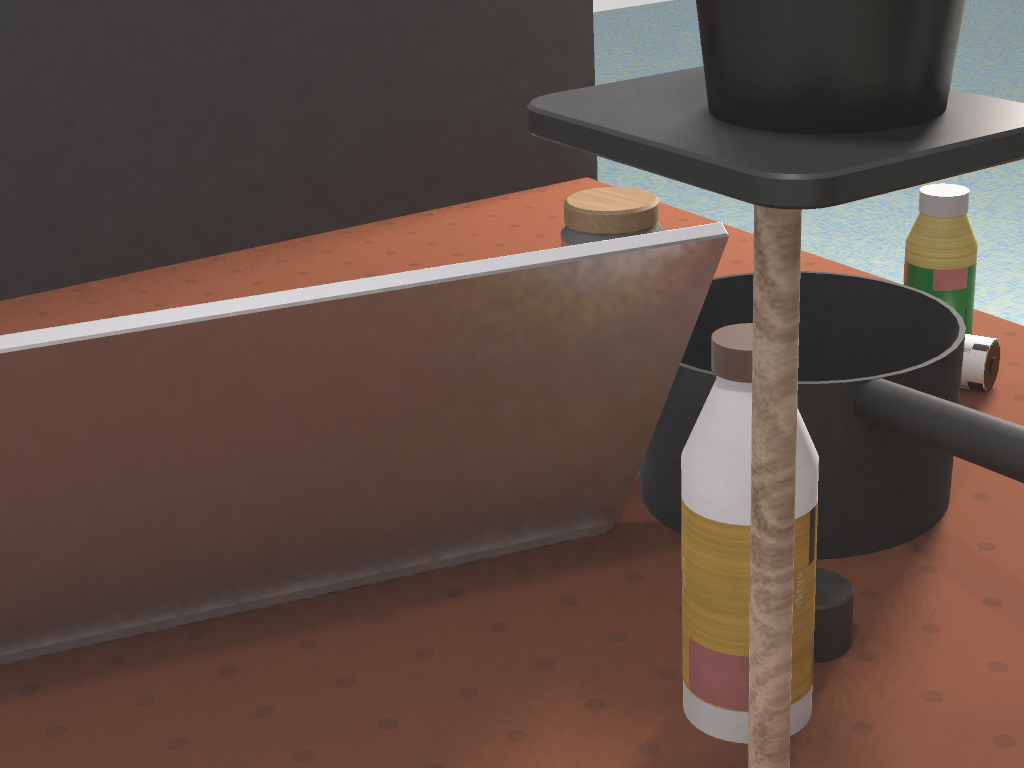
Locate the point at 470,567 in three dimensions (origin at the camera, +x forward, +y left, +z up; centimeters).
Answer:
(79.4, 2.1, -9.2)

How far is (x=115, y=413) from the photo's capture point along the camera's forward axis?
0.607 meters

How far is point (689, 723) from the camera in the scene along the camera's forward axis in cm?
66.1

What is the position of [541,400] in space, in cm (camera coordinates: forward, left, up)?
(70.0, -1.3, -0.7)

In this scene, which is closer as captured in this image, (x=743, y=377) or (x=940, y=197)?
(x=743, y=377)

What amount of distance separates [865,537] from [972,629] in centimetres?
8.1

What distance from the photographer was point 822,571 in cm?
71.6

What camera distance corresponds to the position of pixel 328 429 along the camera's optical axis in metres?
0.663

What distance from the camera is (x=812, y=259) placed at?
1.225 m

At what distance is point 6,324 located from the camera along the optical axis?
3.845 ft

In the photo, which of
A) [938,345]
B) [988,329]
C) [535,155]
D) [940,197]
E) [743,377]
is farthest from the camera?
[535,155]

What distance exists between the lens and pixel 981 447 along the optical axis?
2.129 ft

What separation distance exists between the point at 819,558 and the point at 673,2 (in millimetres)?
5741

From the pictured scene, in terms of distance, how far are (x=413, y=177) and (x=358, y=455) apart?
73.0cm

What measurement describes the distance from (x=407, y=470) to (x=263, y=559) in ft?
0.271

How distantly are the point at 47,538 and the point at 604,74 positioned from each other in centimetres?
450.3

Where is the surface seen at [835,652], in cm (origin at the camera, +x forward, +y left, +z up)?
(69.8, -14.2, -11.8)

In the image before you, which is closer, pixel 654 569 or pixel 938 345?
pixel 654 569

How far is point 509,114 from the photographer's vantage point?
55.85 inches

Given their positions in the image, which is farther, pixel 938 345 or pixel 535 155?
pixel 535 155

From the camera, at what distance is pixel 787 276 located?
1.373 ft

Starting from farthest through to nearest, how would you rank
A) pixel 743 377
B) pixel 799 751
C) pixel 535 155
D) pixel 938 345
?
pixel 535 155
pixel 938 345
pixel 799 751
pixel 743 377

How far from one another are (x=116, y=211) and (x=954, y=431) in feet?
2.567
